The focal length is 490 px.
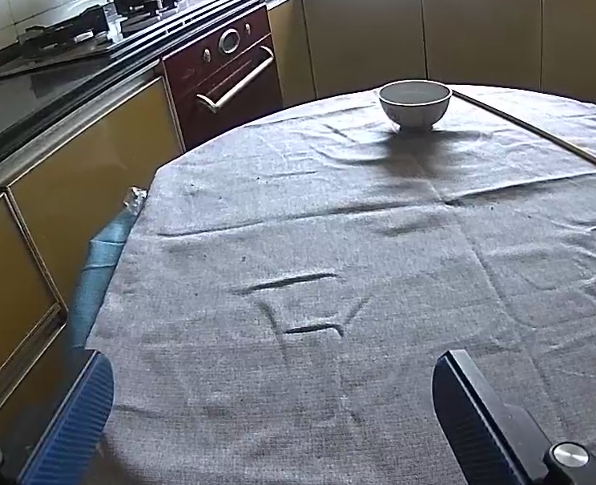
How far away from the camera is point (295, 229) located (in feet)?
1.85

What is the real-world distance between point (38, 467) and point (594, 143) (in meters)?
0.77

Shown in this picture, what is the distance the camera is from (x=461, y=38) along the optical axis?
153.7 centimetres

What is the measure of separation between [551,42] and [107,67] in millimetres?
1448

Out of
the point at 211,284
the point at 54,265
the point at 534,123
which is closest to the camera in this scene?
the point at 211,284

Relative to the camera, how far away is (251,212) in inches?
23.87

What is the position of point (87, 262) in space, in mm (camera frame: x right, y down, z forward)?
(-250, 25, 549)

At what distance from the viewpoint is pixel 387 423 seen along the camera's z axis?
1.124 feet

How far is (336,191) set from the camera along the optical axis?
2.034 ft

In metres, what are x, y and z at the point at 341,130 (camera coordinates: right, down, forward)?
(0.071, -0.179, 0.772)

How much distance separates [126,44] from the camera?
826 mm

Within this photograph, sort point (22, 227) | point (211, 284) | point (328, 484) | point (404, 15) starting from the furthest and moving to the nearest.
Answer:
1. point (404, 15)
2. point (22, 227)
3. point (211, 284)
4. point (328, 484)

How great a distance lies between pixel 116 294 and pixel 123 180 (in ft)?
1.12

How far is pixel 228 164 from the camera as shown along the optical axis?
2.392 feet

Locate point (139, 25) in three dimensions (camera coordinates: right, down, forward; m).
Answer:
(-0.346, -0.480, 0.973)

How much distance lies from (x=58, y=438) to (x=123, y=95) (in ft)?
2.54

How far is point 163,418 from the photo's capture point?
371 mm

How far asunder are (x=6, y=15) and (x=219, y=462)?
1.28 m

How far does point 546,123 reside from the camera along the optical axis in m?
0.70

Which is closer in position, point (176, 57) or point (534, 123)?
point (534, 123)

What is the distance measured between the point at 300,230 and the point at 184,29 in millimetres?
590

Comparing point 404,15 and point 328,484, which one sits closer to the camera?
point 328,484

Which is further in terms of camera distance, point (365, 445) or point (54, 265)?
point (54, 265)
